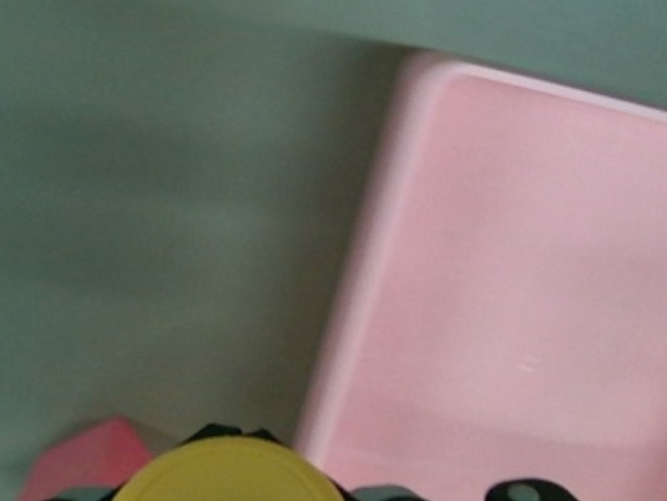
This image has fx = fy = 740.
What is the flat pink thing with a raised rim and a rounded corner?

It looks like a shallow plastic tray or container.

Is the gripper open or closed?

It's not clear from this photo, because only bits of what may be the gripper show at the bottom edge.

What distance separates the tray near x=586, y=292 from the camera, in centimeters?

40.1 cm

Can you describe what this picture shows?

A slightly blurry close view of a pink tray with a raised rim on a grey-green surface, with a yellow rounded part, some black parts and a reddish-pink object along the bottom edge.

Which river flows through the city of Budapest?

The Danube

